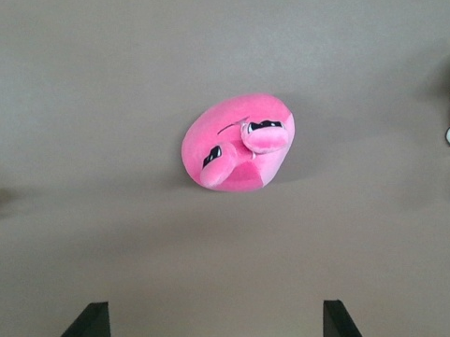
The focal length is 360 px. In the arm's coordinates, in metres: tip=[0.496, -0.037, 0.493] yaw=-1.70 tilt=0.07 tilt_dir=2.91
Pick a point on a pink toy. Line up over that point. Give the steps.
Pink toy: pixel (237, 145)
Going straight down, the gripper lands at: (232, 172)
Gap right in the picture ≈ 0.008 m
Gap up in the picture ≈ 0.039 m
Picture right, in the arm's axes = (cos(yaw), sin(yaw)) = (cos(-1.70), sin(-1.70)) = (-0.129, -0.992)
Picture up, in the arm's axes = (-sin(yaw), cos(yaw)) = (0.992, -0.129)
Move = gap right × picture right + gap up × picture up = 0.008 × (-0.129, -0.992) + 0.039 × (0.992, -0.129) = (0.038, -0.013) m
Target = tip + move = (0.496, -0.037) + (0.038, -0.013) = (0.534, -0.050) m
Length of the move = √(0.038² + (-0.013)²) = 0.040 m
Lined up before moving (within 0.02 m)? 0.040 ≥ 0.02, so no
